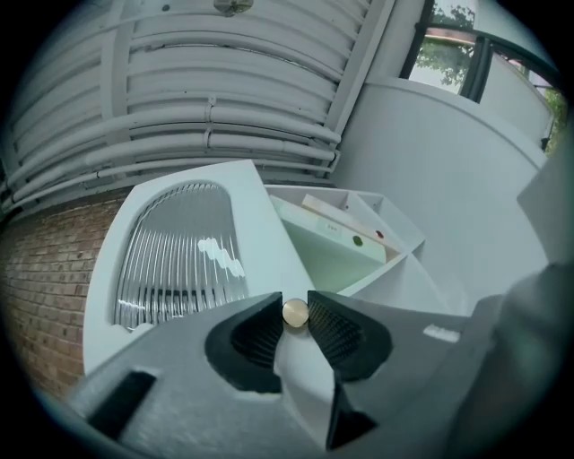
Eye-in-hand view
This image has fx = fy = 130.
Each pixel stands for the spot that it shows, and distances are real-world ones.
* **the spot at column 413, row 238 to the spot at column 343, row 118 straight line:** 47.0 inches.
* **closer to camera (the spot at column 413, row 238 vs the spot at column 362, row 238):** The spot at column 362, row 238.
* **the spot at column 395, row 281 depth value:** 14.6 inches.
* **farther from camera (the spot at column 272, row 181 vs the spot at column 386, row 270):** The spot at column 272, row 181.
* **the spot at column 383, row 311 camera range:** 2.5 inches.
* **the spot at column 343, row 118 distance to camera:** 40.2 inches.
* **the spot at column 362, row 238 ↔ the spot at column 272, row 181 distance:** 35.7 inches.
